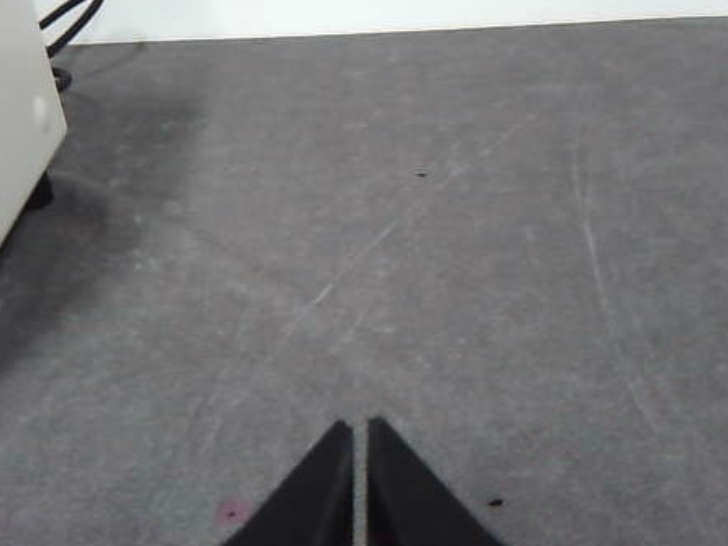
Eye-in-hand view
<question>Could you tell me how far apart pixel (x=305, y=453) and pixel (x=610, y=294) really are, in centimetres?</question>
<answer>16.4 centimetres.</answer>
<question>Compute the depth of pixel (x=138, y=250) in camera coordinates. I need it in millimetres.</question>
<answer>384 millimetres.</answer>
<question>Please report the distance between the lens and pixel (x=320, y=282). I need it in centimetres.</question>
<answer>35.7 centimetres.</answer>
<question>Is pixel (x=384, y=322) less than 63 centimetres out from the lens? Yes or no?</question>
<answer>Yes.</answer>
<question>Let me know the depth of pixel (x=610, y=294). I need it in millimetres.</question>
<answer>343 millimetres.</answer>
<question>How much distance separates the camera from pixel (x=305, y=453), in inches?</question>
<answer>10.6 inches.</answer>
